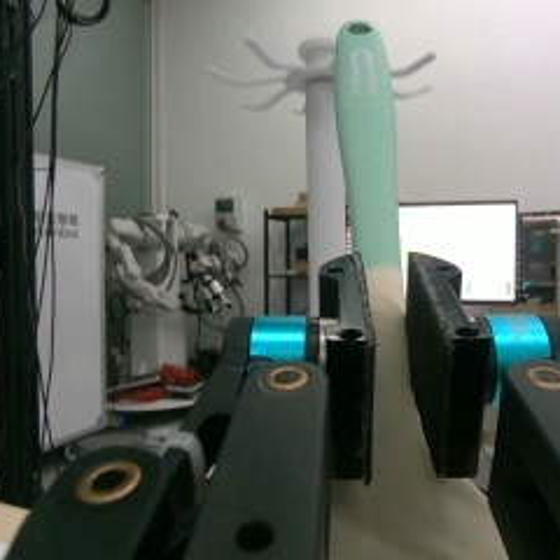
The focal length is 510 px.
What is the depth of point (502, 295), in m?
1.732
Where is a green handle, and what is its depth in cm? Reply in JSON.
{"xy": [362, 78], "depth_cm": 15.3}
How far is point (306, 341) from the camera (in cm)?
8.3
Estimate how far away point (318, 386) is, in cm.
6.7
